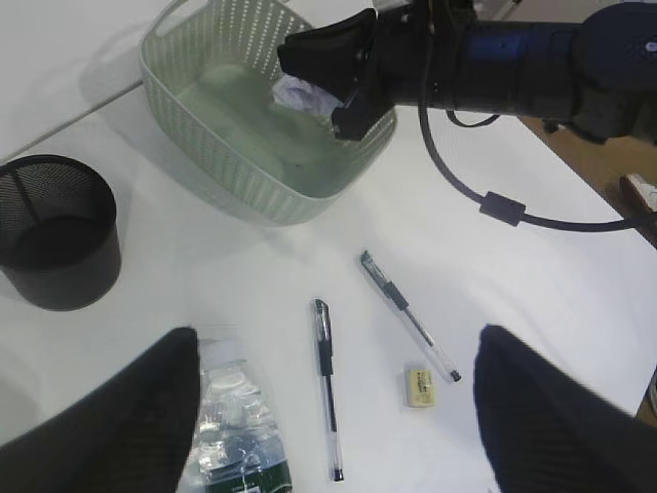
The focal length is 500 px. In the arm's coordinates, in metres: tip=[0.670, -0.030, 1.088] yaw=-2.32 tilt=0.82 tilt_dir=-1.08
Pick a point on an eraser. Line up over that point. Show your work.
Eraser: at (417, 386)
Going straight down, the gripper lands at: (199, 417)
Offset right in the image ≈ 0.189 m
Offset up in the image ≈ 0.029 m
Image right, in the arm's axes = (cos(yaw), sin(yaw)) = (cos(-2.32), sin(-2.32)) = (-0.681, -0.732)
Image up, in the arm's axes = (-sin(yaw), cos(yaw)) = (0.732, -0.681)
Move = offset right × image right + offset up × image up = 0.189 × (-0.681, -0.732) + 0.029 × (0.732, -0.681) = (-0.107, -0.158) m
Target = tip + move = (0.670, -0.030) + (-0.107, -0.158) = (0.563, -0.188) m
Distance to move = √((-0.107)² + (-0.158)²) = 0.191 m
Lined up to begin with (within 0.02 m)? 0.191 ≥ 0.02, so no
